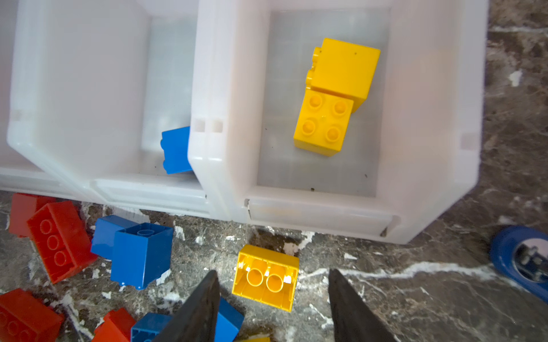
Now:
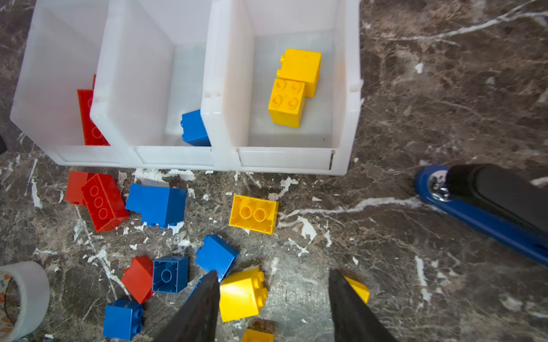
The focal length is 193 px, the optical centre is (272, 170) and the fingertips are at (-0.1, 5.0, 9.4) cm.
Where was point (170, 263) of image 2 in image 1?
[153, 334]
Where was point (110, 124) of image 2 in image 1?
[42, 154]
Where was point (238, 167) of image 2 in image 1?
[245, 220]
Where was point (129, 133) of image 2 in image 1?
[80, 162]
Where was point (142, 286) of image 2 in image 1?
out of view
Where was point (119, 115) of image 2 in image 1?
[57, 139]
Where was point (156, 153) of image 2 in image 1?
[126, 191]
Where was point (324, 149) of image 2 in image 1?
[380, 212]
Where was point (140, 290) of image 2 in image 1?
out of view
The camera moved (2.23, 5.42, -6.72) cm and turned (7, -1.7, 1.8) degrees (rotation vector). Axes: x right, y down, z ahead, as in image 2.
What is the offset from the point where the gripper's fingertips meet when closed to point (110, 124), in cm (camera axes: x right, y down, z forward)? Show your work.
Match in image 1: (42, 154)
Lens distortion: small
With the camera's turn undone = (42, 154) rotated by (-7, 1.7, -1.8) degrees = (55, 185)
Shift in y = 185 − 124 = 61 px
Pixels from centre = 185 − 170 = 15 px
Depth = (focal length × move down − pixels from centre × move ahead) ÷ shift = (193 × 5.42 − 15 × (-6.72)) ÷ 61 = (1046.06 − (-100.8)) ÷ 61 = 1146.86 ÷ 61 = 18.8 cm
Right of the camera ≈ -15.9 cm
Down from the camera ≈ -4.3 cm
Offset = (right, down, depth) − fingertips = (-15.9, -4.3, 18.8) − (-0.1, 5.0, 9.4) = (-15.8, -9.3, 9.4) cm
Would closing now pinch that exact spot? no
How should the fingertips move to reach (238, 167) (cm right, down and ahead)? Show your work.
Match in image 1: (245, 220)
Lens distortion: small
With the camera's turn undone = (245, 220) rotated by (-7, 1.7, -1.8) degrees = (252, 247)
Shift in y = 247 − 167 = 80 px
Pixels from centre = 247 − 170 = 77 px
Depth = (focal length × move down − pixels from centre × move ahead) ÷ shift = (193 × 5.42 − 77 × (-6.72)) ÷ 80 = (1046.06 − (-517.44)) ÷ 80 = 1563.5 ÷ 80 = 19.5 cm
Right of the camera = (x − centre x) × depth ÷ focal length = (238 − 272) × 19.5 ÷ 193 = -3.4 cm
Down from the camera = (y − centre y) × depth ÷ focal length = (167 − 170) × 19.5 ÷ 193 = -0.3 cm
Offset = (right, down, depth) − fingertips = (-3.4, -0.3, 19.5) − (-0.1, 5.0, 9.4) = (-3.3, -5.3, 10.1) cm
Would closing now pinch that exact spot? no
